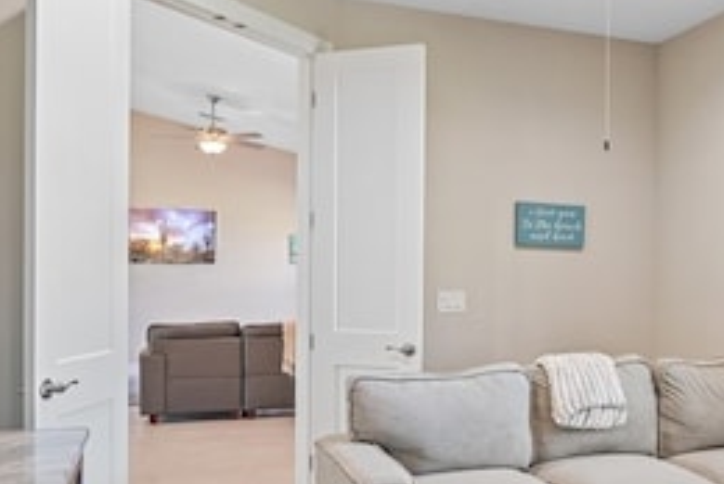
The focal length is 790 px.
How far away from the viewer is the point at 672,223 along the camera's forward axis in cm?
462

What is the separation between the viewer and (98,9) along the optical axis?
10.1ft

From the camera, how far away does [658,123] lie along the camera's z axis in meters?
4.82

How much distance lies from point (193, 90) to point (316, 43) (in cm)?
313

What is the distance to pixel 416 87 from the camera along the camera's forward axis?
406 centimetres

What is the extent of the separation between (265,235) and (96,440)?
679 cm

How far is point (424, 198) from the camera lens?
437 cm

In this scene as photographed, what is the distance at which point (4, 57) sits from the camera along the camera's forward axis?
3.05m

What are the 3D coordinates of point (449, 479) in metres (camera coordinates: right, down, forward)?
(0.34, 0.88, 2.89)

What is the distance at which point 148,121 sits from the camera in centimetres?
950

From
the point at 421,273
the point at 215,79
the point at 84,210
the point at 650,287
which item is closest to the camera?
the point at 84,210

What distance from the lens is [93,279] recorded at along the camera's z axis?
3038 mm

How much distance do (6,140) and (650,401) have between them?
9.03ft

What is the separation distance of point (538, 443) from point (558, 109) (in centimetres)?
224

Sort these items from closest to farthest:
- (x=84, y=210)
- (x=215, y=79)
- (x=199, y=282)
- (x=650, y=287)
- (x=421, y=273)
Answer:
(x=84, y=210) → (x=421, y=273) → (x=650, y=287) → (x=215, y=79) → (x=199, y=282)

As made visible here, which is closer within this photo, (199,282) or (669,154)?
(669,154)

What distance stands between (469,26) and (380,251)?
148 cm

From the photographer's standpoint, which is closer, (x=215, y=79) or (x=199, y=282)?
(x=215, y=79)

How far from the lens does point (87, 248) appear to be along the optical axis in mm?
3007

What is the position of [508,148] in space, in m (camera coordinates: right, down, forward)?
(0.88, -0.55, 4.61)

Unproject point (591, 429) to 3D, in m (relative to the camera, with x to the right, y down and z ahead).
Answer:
(1.00, 0.82, 3.29)

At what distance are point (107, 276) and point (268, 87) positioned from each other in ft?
12.2

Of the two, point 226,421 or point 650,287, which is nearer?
point 650,287
